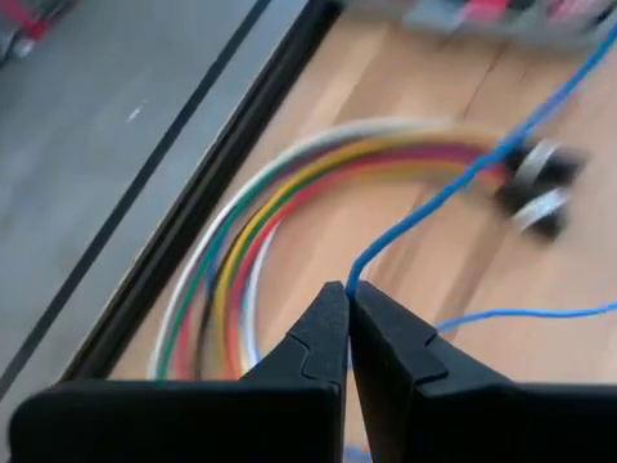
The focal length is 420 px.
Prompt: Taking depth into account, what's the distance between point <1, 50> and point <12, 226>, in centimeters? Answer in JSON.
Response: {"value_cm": 135.6}

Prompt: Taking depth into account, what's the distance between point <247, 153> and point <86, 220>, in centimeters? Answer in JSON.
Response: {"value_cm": 152.3}

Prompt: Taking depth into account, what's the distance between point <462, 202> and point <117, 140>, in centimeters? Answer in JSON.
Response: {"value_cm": 177.2}

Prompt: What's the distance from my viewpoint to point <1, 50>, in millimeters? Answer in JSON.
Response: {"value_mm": 2431}

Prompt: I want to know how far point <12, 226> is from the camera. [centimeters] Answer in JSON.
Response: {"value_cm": 177.1}

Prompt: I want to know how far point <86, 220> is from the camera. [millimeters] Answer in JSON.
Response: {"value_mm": 1612}

